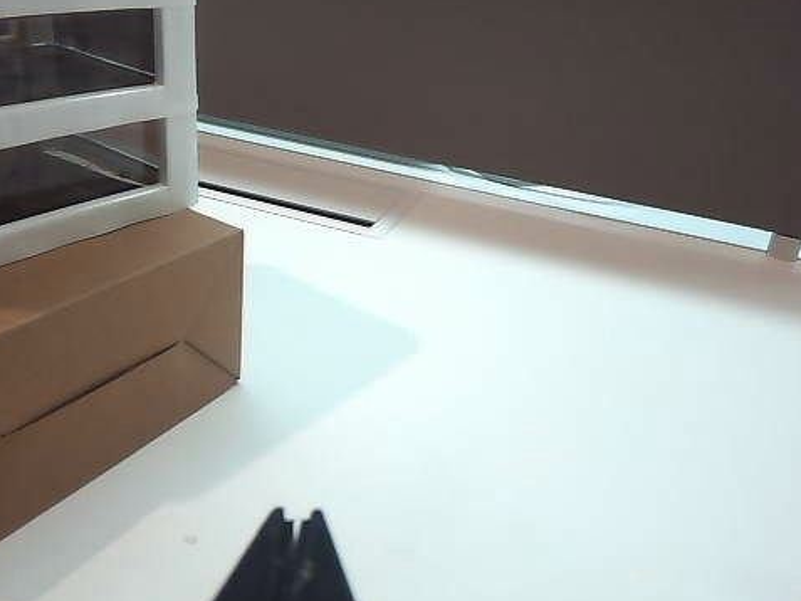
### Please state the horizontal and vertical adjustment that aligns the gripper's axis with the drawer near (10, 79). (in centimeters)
left: 13.6 cm and down: 2.0 cm

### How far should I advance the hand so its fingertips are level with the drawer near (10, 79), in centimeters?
approximately 22.4 cm

